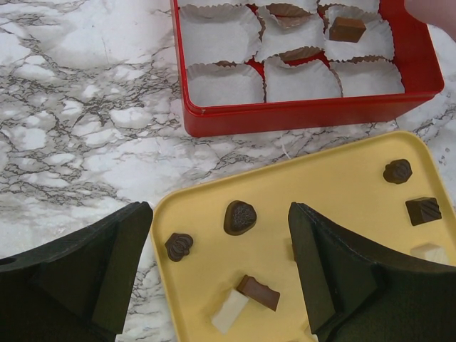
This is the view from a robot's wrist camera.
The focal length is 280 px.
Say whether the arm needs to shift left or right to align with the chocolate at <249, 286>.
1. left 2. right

2.

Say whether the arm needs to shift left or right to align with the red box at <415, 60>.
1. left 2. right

2.

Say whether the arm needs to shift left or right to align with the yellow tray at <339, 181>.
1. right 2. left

1.

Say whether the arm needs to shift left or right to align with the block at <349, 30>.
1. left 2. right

2.

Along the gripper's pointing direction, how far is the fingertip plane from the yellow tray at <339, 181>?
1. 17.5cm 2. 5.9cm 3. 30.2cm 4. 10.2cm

4.

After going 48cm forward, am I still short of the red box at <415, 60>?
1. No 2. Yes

1.

